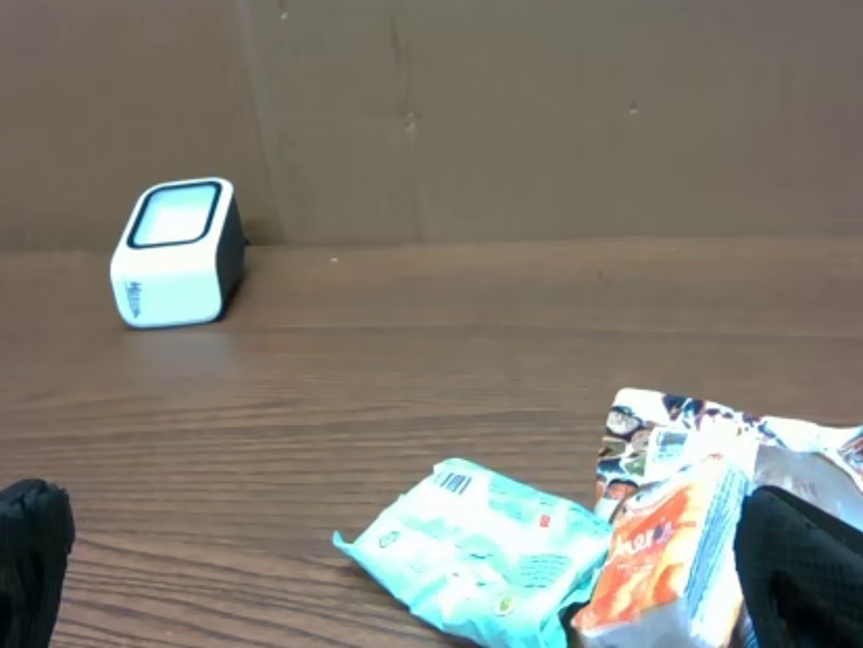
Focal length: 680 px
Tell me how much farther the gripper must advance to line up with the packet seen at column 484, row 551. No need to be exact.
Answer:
Approximately 14 centimeters.
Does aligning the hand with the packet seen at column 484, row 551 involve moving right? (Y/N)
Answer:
Y
